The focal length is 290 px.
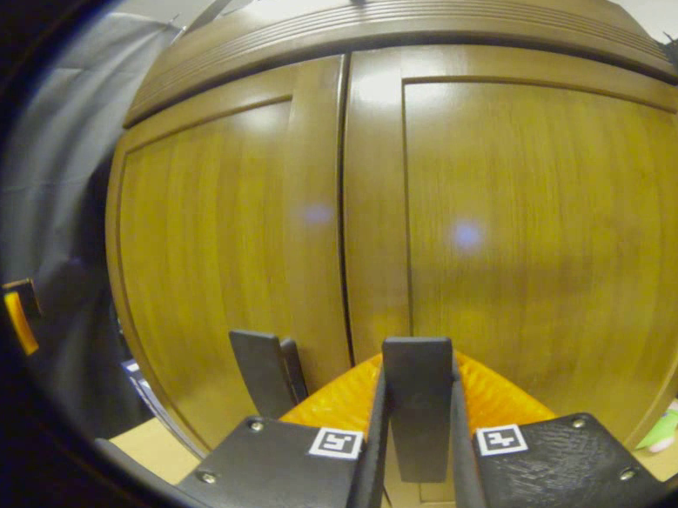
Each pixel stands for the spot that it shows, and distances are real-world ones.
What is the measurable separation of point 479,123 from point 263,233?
145 mm

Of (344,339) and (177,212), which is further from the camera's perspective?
(177,212)

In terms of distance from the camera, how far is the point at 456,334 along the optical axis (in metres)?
0.141

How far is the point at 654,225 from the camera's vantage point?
88 mm

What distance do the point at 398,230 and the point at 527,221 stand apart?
0.232 ft

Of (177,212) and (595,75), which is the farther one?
(177,212)

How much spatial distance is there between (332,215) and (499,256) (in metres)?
0.093

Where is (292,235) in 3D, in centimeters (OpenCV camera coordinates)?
(-2.8, -1.2, 16.1)

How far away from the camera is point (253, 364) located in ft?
0.451

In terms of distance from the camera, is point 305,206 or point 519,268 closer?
point 519,268

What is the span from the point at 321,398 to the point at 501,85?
0.205 m

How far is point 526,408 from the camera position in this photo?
70mm

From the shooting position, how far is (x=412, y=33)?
0.397 feet

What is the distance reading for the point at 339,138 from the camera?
147 millimetres

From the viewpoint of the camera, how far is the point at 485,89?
0.117 metres

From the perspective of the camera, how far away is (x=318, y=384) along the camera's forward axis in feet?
0.550

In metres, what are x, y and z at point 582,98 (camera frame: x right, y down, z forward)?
(0.140, -0.111, 0.095)

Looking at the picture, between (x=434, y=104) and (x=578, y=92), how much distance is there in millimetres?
97

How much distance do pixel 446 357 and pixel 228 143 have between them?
0.196m

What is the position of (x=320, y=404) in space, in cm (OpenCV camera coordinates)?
(-1.2, 6.8, 9.9)

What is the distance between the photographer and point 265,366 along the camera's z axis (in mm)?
135
